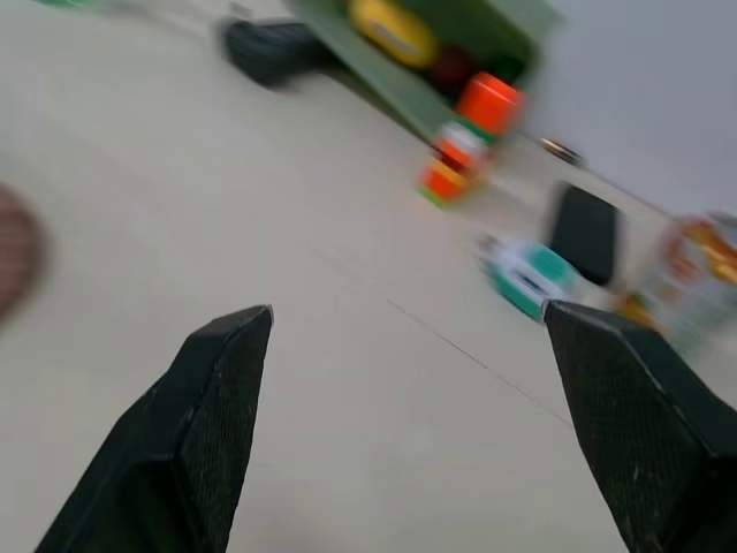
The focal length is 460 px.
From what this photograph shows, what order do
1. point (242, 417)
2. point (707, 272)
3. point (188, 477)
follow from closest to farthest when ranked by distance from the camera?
1. point (188, 477)
2. point (242, 417)
3. point (707, 272)

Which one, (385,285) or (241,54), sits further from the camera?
(241,54)

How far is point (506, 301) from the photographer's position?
0.364 meters

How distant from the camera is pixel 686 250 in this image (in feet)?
0.990

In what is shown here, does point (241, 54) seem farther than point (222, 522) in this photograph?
Yes

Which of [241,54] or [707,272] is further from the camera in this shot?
[241,54]

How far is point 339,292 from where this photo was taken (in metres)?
0.308

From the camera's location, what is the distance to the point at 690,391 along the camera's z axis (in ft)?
0.209

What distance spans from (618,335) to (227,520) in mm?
71

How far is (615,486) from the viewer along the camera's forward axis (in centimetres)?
7.5

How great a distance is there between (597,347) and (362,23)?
0.550m

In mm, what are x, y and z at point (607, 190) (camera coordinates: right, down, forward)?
(316, -110, 581)

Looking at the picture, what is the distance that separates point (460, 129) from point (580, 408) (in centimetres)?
33.6

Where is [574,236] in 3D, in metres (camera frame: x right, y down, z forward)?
(0.214, -0.040, 0.458)

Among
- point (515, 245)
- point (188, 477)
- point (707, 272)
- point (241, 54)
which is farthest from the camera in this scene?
point (241, 54)

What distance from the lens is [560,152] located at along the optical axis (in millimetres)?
602

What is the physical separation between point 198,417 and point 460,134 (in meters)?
0.366

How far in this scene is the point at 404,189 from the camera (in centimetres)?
42.3

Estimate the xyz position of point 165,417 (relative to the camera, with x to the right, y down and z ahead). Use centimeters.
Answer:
(-2.7, 1.9, 6.1)

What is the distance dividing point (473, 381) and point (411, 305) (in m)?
0.068

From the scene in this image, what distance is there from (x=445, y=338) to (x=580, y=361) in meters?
0.226

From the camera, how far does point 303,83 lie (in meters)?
0.503

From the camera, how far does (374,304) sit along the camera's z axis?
312 millimetres
